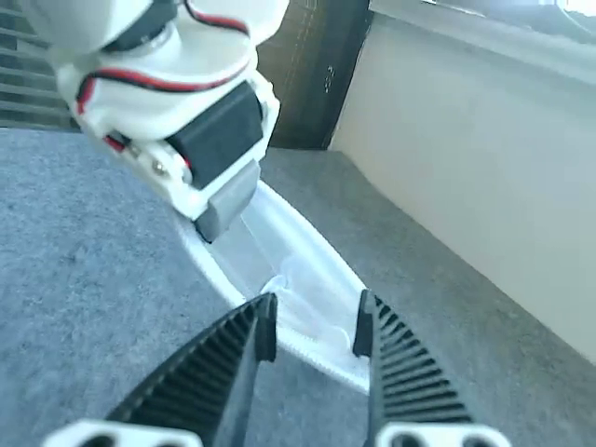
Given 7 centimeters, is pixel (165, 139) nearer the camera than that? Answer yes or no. No
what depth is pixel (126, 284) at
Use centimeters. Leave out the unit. 34.4
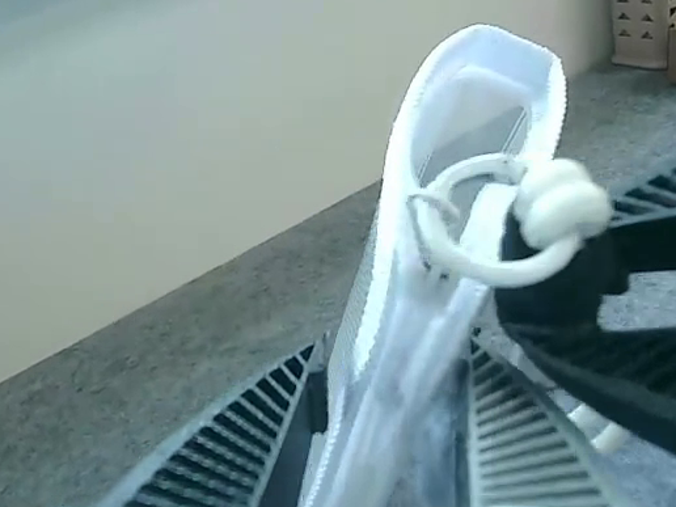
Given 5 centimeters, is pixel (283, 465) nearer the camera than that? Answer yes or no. No
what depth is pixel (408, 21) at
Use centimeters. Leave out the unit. 52.7
